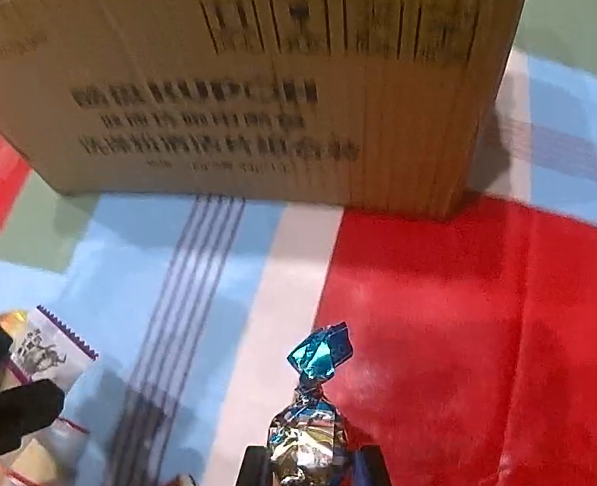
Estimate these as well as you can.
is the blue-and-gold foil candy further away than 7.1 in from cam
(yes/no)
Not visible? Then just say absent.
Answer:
no
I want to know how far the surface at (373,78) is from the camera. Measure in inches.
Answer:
5.9 in
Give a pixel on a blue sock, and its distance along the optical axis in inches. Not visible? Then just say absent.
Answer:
absent
